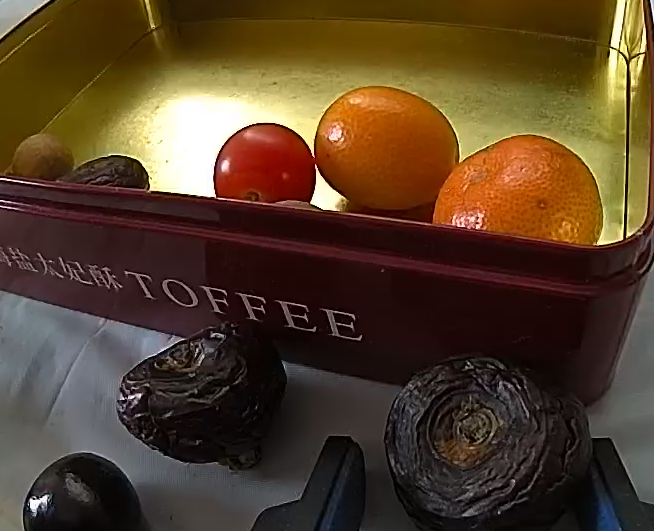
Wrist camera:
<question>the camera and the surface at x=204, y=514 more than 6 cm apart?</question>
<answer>yes</answer>
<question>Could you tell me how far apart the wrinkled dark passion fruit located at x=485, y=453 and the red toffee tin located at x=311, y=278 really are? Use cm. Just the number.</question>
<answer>4.7</answer>
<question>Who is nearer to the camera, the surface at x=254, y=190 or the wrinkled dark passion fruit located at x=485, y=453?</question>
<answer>wrinkled dark passion fruit located at x=485, y=453</answer>
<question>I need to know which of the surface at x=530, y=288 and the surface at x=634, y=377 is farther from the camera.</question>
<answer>surface at x=634, y=377</answer>
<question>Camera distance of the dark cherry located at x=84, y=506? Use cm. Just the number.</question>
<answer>11.2</answer>
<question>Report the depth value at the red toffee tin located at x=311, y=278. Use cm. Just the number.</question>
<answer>12.1</answer>
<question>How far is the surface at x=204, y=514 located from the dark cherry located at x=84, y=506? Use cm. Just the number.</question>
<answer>2.8</answer>
